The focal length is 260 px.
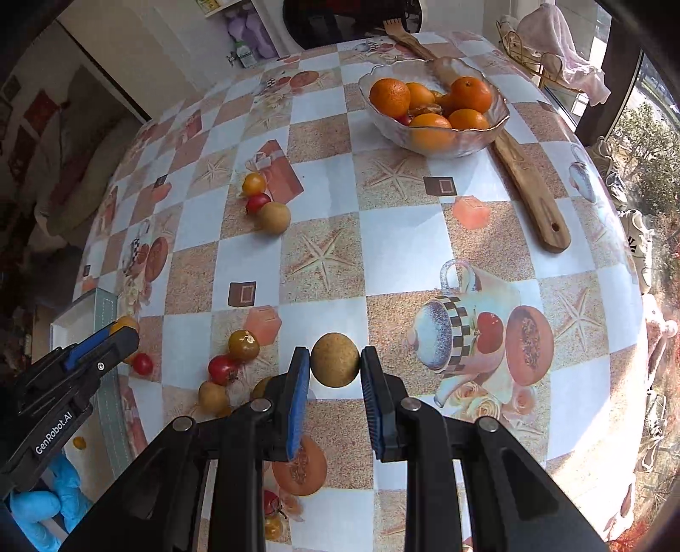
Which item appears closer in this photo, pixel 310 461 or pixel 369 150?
pixel 310 461

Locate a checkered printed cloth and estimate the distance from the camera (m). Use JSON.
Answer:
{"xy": [404, 246], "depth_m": 0.174}

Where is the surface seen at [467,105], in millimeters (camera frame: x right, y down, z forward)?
(112, -155, 157)

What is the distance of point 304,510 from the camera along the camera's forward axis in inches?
5.43

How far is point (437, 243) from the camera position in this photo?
0.554 ft

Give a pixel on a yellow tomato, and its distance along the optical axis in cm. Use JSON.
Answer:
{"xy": [254, 184], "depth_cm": 20.4}

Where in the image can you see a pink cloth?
(561, 51)

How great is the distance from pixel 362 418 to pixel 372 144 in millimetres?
220

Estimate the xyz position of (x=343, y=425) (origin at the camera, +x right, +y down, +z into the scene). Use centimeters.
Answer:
(0.6, 8.7, 15.2)

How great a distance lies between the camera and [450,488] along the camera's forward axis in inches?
1.59

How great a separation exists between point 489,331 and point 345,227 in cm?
12.5

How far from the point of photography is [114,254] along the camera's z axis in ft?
0.896

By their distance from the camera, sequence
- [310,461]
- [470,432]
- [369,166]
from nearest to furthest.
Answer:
[470,432] → [310,461] → [369,166]

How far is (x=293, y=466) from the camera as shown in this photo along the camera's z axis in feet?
0.492

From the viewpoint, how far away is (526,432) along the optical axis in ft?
0.386

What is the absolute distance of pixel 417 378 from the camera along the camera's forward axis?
149 mm

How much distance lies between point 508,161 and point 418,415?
209mm

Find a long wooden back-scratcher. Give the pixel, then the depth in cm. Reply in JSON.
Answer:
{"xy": [531, 191], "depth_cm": 15.0}

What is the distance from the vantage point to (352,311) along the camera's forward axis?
171 mm

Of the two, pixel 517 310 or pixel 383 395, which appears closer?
pixel 383 395

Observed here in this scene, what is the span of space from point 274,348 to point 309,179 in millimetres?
142

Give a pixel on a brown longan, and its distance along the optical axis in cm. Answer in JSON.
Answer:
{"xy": [335, 359], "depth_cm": 11.2}
